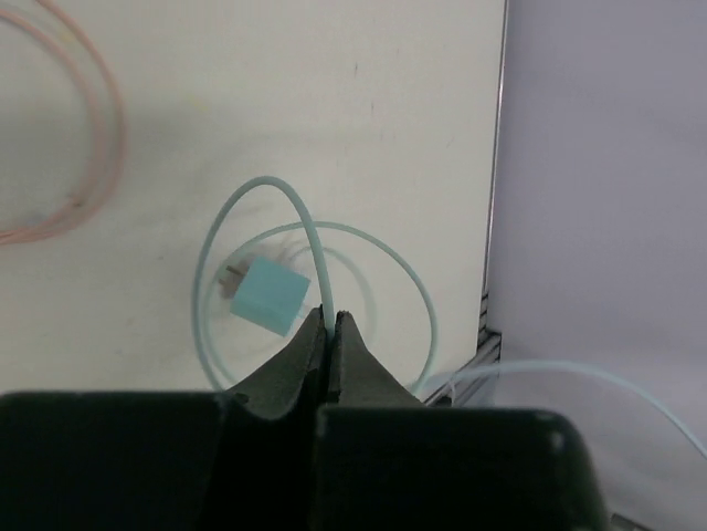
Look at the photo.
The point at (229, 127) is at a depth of 11.1 inches.
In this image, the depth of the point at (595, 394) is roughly 26.9 inches.
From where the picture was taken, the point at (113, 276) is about 9.7 inches away.
